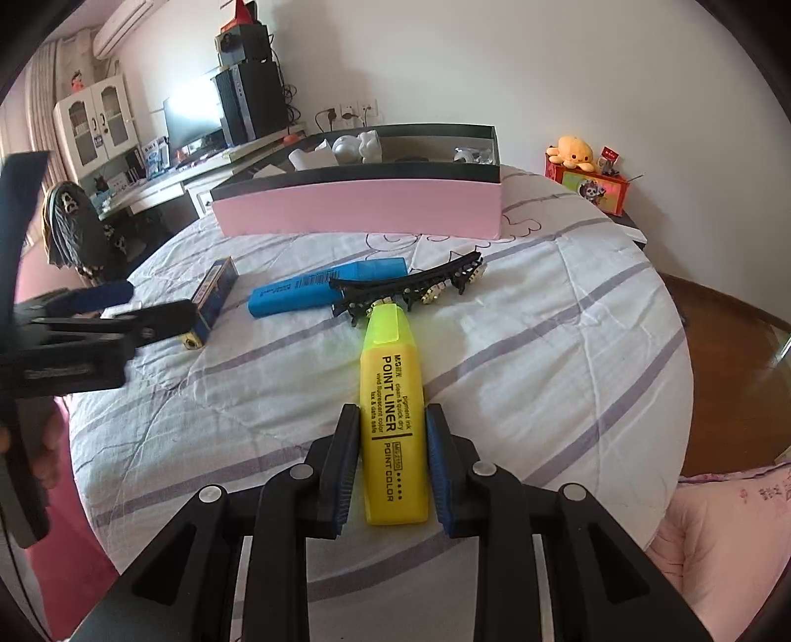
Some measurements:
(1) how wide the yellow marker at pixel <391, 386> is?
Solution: 23 millimetres
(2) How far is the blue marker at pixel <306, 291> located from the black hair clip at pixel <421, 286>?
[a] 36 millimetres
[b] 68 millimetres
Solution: b
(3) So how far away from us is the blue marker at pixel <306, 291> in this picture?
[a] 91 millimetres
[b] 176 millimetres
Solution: b
